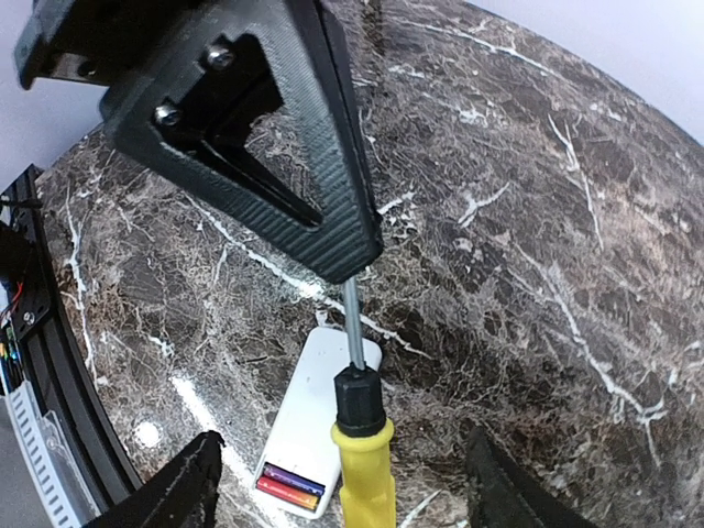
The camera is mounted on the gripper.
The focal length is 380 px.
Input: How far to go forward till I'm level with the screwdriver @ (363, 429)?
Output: ~0.3 in
